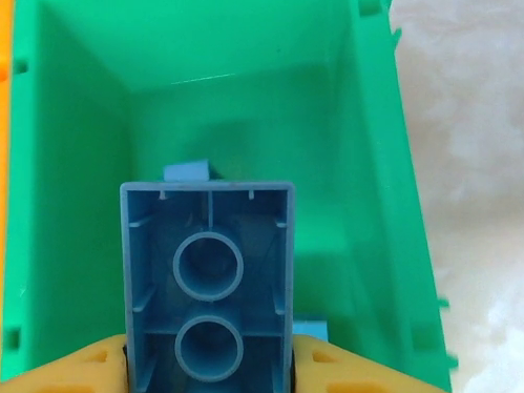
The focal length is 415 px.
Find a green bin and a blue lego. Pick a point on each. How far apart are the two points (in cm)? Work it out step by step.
Green bin: at (84, 157), depth ≈ 16.3 cm
Blue lego: at (209, 294), depth ≈ 7.7 cm
Gap across the image ≈ 6.1 cm
Depth gap = 16.3 - 7.7 = 8.6 cm
Straight-line distance = sqrt(gap across the image^2 + depth gap^2) = sqrt(6.1^2 + 8.6^2) = 10.5 cm
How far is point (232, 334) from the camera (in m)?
0.08
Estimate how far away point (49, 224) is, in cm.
13.7
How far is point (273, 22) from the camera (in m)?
0.16
